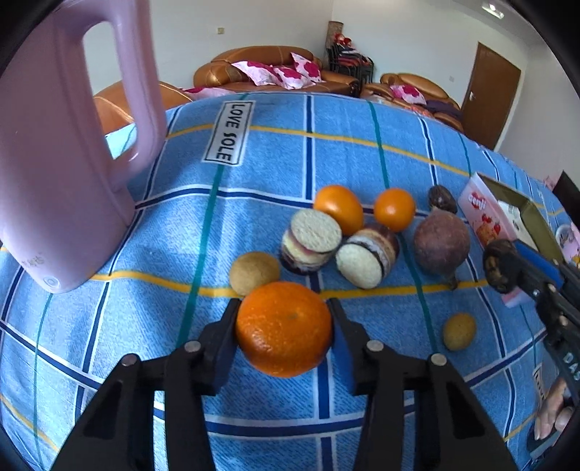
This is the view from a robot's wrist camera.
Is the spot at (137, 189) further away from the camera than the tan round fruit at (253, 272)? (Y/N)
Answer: Y
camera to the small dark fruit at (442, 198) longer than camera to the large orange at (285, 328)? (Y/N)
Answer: Y
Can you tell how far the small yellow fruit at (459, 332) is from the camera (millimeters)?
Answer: 100 millimeters
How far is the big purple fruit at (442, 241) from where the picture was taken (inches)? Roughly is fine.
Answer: 5 inches
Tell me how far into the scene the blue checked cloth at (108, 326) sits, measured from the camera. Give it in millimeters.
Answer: 107 millimeters
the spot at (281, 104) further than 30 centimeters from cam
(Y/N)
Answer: N
